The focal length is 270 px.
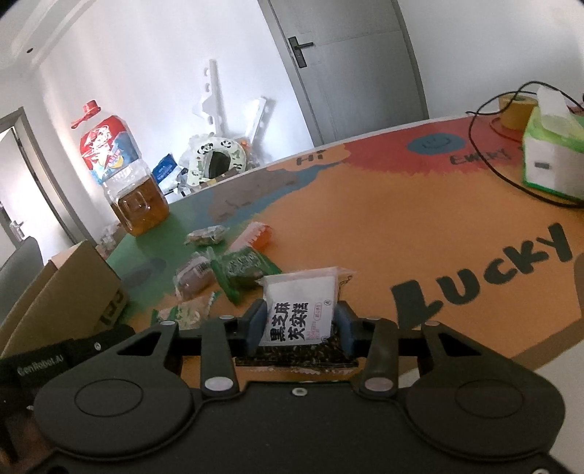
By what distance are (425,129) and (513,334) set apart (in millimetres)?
402

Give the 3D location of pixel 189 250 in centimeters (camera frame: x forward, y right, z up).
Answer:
(35.2, -15.1, -1.2)

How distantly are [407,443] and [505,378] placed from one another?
34 mm

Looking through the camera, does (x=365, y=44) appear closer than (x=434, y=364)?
No

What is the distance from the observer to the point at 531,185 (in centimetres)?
20.6

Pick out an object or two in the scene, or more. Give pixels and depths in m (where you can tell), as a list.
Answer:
- tape roll (518, 111)
- white black-sesame cake packet (299, 310): 0.130 m
- painted table (401, 225): 0.243 m
- tissue box (551, 160)

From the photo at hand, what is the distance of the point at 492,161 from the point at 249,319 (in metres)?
0.339

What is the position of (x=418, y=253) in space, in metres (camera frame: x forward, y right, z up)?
(0.208, 0.096, -0.010)

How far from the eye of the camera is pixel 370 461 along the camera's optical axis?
0.113 feet

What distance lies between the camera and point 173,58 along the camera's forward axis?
144.8cm

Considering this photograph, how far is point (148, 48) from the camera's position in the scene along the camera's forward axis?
1.373 meters

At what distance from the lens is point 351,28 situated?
1336mm

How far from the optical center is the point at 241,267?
0.229 meters

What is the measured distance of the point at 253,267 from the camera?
229 millimetres

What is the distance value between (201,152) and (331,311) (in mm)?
1666

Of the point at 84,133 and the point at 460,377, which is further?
the point at 84,133

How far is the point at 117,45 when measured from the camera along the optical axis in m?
1.312

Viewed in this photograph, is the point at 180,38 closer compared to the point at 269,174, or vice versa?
the point at 269,174
